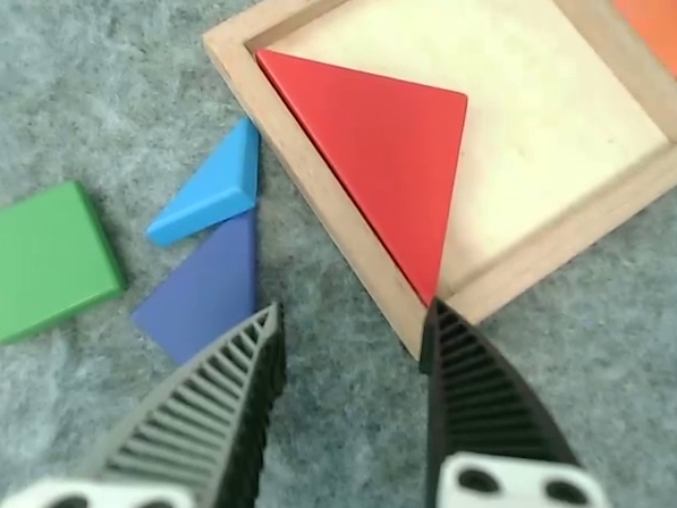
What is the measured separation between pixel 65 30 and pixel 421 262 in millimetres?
136

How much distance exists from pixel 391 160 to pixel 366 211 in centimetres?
1.8

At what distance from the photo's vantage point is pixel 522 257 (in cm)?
16.1

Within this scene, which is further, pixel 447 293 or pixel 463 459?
pixel 447 293

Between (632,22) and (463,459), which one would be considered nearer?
(463,459)

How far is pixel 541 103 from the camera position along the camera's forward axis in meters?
0.18

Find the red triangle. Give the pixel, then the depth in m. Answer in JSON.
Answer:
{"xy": [380, 152], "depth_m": 0.158}

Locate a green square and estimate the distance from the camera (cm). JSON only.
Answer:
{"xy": [45, 255], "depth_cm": 14.3}

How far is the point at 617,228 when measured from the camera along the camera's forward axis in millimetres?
171

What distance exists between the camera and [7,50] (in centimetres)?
16.1

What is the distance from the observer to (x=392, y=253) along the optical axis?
0.15 meters

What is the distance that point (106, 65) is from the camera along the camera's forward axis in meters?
0.16

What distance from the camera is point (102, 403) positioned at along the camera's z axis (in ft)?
0.48

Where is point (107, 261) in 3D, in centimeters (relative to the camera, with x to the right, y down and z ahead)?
(-6.6, 0.2, 14.6)

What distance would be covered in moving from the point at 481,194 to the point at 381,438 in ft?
0.28

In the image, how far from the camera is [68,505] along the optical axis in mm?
71

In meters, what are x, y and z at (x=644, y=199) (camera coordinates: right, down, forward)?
(0.097, -0.018, 0.167)

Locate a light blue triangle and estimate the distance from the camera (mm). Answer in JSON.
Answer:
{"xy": [210, 191], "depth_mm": 146}
